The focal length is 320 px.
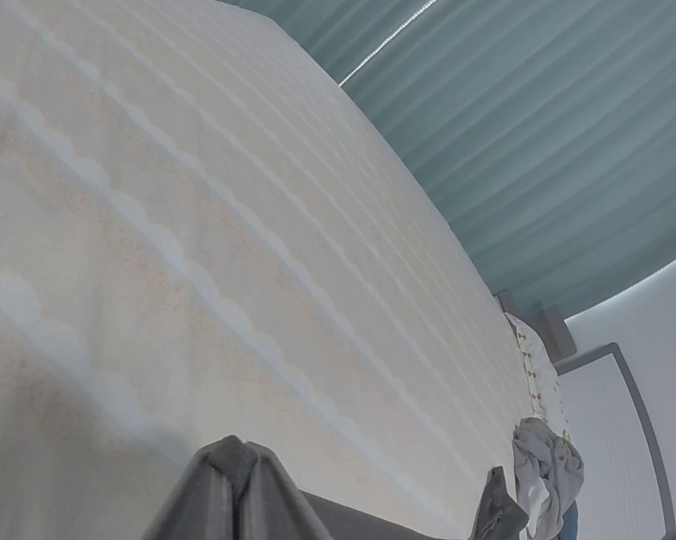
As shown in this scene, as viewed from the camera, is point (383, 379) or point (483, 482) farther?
point (483, 482)

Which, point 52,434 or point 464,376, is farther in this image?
point 464,376

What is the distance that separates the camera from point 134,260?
13.5 centimetres

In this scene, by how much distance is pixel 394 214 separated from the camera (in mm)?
585

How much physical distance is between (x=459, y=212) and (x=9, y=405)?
1.66m

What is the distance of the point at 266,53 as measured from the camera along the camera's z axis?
1.852 ft

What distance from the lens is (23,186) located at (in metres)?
0.10

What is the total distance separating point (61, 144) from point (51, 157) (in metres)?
0.01

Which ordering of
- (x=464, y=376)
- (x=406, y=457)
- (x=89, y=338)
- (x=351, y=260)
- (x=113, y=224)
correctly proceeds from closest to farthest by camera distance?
(x=89, y=338)
(x=113, y=224)
(x=406, y=457)
(x=351, y=260)
(x=464, y=376)

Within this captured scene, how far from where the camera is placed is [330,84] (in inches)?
34.22

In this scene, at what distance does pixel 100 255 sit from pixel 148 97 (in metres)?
0.16

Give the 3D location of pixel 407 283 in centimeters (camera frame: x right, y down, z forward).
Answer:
(9.5, 1.7, 45.4)

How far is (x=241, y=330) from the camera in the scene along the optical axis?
0.568 ft

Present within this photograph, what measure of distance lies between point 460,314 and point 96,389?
0.65 m

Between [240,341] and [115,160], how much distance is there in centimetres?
13.1

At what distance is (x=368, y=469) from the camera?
0.686ft

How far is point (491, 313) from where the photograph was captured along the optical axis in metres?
1.06

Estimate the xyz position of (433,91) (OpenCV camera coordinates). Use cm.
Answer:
(42.2, -71.3, 125.8)

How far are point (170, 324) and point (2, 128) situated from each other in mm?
142

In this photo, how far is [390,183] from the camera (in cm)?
70.1

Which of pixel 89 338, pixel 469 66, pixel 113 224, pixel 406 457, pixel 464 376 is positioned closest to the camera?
pixel 89 338

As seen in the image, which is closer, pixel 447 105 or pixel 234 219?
pixel 234 219

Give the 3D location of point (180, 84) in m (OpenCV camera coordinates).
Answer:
(-0.136, -0.180, 0.254)
